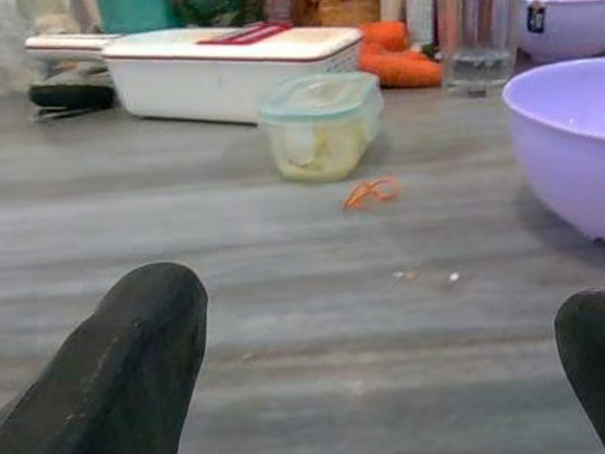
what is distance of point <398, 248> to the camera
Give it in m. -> 0.26
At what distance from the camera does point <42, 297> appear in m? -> 0.26
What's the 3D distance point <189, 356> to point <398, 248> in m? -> 0.18
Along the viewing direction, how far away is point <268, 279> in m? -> 0.25
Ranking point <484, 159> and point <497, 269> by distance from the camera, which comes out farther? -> point <484, 159>
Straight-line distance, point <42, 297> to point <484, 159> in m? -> 0.25
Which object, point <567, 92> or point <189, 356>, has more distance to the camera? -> point <567, 92>
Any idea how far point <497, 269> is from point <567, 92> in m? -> 0.11
